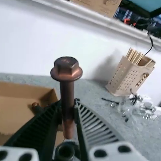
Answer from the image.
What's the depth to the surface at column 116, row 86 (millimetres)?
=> 598
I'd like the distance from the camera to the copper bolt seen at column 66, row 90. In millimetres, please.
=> 114
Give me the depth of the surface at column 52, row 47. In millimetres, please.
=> 504
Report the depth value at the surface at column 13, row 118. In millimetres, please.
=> 333
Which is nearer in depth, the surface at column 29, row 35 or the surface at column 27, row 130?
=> surface at column 27, row 130
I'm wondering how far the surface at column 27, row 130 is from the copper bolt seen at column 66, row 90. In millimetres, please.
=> 39
